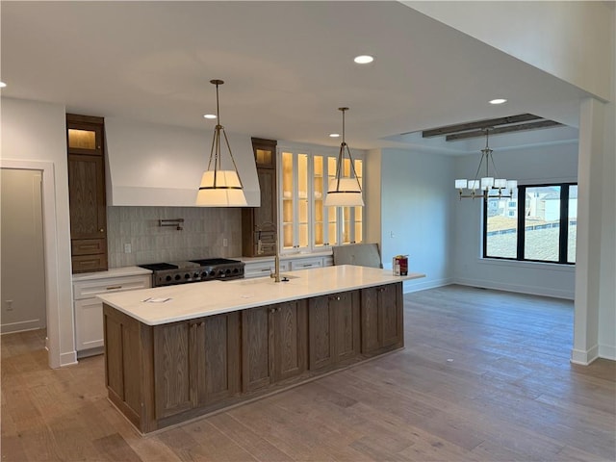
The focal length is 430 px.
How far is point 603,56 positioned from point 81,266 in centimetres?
589

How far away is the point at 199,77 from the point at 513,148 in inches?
251

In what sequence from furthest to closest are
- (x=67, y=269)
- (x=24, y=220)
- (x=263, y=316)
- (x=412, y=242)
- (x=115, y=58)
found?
(x=412, y=242) → (x=24, y=220) → (x=67, y=269) → (x=263, y=316) → (x=115, y=58)

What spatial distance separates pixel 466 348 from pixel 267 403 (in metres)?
2.48

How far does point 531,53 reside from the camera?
10.8ft

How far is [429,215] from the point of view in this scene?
846 centimetres

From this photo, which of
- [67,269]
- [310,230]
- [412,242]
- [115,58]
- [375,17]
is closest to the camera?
[375,17]

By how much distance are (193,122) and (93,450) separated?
11.6 feet

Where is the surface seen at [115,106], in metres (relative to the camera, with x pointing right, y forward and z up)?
(-1.92, 4.34, 1.24)

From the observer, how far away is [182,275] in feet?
16.6

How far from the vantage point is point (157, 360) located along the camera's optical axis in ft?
9.98

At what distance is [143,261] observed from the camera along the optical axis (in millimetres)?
5453

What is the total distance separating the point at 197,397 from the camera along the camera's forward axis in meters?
3.24

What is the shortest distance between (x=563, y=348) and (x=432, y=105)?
304cm

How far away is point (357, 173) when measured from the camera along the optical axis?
25.0ft

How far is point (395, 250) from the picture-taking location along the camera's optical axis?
25.6 ft

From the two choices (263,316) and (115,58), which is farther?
(263,316)

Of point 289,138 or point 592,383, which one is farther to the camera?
point 289,138

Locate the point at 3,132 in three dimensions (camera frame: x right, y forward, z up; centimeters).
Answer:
(-281, 402, 91)

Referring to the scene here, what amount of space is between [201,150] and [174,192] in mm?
677

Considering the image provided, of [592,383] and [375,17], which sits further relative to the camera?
[592,383]

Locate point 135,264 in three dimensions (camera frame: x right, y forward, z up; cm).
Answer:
(-214, 538, -41)

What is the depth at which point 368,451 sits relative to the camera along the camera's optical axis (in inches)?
110
